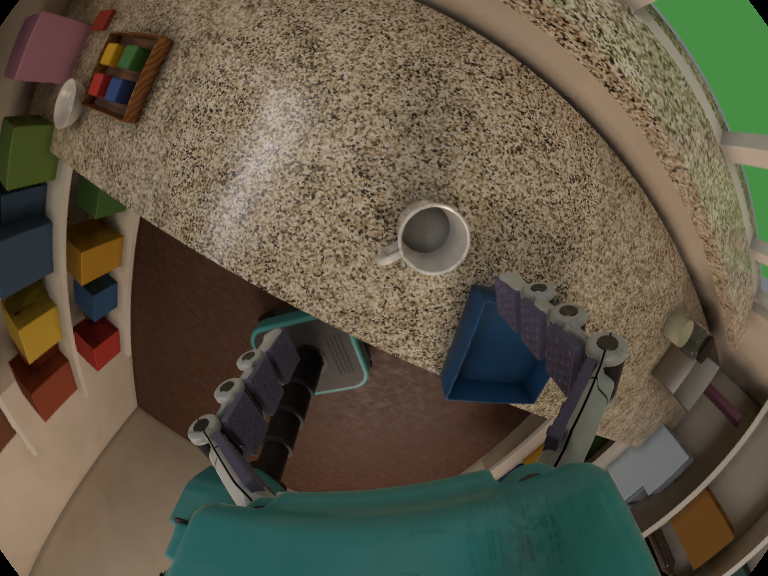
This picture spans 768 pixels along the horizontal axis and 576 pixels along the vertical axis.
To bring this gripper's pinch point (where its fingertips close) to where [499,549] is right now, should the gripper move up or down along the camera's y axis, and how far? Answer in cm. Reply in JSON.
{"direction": "down", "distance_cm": 1.7}

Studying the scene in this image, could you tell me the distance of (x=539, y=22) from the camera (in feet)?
0.503

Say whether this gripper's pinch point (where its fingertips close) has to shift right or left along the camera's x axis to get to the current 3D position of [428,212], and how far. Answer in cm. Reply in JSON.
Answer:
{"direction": "right", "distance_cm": 6.3}

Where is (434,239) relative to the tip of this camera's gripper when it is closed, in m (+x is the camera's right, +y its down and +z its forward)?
(0.074, -0.092, 0.274)

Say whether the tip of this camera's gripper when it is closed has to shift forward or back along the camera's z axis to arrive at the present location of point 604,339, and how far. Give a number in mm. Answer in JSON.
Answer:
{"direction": "back", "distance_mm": 80}

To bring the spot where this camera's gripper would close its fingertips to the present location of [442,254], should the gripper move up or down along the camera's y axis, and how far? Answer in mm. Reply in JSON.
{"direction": "up", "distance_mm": 66}

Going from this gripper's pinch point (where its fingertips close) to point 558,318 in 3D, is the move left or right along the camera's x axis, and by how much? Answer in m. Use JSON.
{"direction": "right", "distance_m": 0.059}

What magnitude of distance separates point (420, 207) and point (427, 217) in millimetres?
95

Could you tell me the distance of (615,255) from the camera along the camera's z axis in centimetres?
43.1

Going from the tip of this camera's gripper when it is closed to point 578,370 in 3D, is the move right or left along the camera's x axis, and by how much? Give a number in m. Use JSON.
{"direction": "right", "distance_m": 0.061}

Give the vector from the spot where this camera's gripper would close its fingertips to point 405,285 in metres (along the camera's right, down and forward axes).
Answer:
(0.031, -0.022, 0.308)

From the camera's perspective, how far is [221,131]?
357 millimetres

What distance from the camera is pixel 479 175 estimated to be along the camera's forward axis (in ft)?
1.278

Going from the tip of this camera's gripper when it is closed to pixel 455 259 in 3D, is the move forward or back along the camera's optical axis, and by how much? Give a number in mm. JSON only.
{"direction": "forward", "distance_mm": 205}

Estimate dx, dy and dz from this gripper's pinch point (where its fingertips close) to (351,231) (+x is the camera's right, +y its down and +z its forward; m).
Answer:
(-0.054, -0.105, 0.275)

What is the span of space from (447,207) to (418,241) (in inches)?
4.40

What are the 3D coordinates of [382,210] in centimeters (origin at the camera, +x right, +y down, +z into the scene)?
(-0.2, -11.7, 41.2)

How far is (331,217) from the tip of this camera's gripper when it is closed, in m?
0.307

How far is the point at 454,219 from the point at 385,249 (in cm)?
10.8

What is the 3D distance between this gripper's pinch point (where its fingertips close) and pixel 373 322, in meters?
0.337
